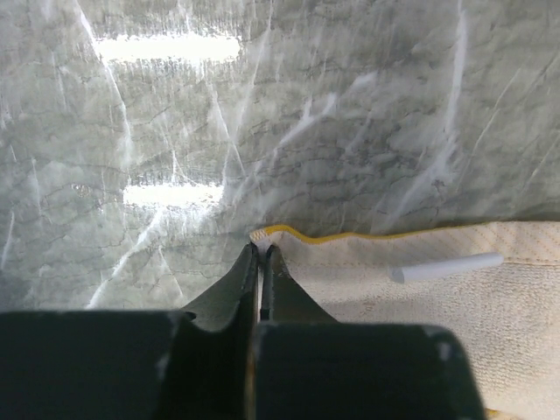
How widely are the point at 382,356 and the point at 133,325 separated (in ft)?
0.079

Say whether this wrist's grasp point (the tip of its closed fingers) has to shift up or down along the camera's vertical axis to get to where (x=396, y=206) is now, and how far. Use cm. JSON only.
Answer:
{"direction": "up", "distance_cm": 2.0}

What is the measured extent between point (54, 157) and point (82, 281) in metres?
0.060

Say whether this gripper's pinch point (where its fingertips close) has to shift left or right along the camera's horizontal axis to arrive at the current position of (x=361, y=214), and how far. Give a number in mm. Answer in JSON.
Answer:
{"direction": "right", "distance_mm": 41}

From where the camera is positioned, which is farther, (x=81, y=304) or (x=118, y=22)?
(x=81, y=304)

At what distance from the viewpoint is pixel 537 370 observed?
0.514 ft

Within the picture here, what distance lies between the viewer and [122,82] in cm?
12.2

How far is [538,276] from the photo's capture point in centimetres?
14.7

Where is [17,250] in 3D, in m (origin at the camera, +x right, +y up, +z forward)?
(-0.118, -0.017, 0.153)

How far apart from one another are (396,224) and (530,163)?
5.7 cm

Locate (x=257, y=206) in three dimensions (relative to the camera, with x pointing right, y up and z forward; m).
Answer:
(-0.009, 0.002, 0.143)

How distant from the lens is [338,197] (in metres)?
0.141

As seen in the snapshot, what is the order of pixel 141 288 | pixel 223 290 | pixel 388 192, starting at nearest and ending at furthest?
pixel 223 290 < pixel 388 192 < pixel 141 288

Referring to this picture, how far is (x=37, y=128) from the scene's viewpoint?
12.9 cm

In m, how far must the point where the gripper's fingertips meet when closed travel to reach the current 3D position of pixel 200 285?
0.037

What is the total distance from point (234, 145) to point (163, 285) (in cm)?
7.6

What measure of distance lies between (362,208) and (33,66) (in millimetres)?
134

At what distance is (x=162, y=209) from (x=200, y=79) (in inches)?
2.18

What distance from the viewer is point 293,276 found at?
0.498 feet

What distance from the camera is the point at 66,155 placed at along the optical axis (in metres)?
0.134

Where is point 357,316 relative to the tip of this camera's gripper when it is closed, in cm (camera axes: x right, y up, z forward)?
(4.3, -3.1, 1.0)

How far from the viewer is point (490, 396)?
0.528 ft

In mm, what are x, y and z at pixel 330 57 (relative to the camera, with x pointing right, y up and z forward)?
(18, 54, 118)

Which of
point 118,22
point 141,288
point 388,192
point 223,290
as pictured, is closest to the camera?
point 223,290

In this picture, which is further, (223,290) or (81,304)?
(81,304)

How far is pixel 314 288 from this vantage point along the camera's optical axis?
0.505 ft

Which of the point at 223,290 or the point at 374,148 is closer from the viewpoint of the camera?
the point at 223,290
